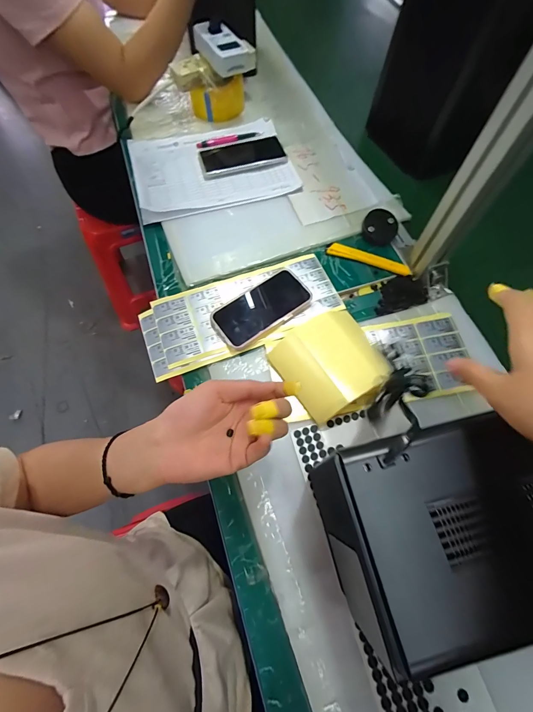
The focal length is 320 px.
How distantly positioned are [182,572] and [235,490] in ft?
0.452

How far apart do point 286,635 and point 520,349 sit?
0.363 metres

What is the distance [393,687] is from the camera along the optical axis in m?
0.325

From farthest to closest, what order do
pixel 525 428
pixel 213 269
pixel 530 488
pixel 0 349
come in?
1. pixel 0 349
2. pixel 213 269
3. pixel 530 488
4. pixel 525 428

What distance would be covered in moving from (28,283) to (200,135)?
1.216 m

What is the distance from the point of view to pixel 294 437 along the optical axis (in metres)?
0.420

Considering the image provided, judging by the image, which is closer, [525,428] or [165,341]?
[525,428]

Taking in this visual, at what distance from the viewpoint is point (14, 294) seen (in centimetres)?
142.2

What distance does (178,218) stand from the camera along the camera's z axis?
569mm

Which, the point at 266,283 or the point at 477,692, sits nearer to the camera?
the point at 477,692

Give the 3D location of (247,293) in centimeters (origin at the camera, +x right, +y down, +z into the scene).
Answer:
(-2.9, -9.5, 49.7)

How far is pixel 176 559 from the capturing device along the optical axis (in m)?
0.450

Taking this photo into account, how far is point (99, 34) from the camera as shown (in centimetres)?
59.5

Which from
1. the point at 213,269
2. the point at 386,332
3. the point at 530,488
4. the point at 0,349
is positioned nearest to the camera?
the point at 530,488

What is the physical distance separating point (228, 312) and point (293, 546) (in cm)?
31.9

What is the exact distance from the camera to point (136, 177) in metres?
0.625

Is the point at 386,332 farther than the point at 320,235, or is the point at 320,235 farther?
the point at 320,235

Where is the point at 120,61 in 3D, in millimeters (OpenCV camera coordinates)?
(-288, -583, 642)

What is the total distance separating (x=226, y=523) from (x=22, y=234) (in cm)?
175.0

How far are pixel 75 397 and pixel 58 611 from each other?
122.9 centimetres

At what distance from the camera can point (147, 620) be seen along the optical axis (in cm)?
25.8

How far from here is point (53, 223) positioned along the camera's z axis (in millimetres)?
1496

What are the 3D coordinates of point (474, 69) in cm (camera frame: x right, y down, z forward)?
(31.6, -43.5, 49.3)
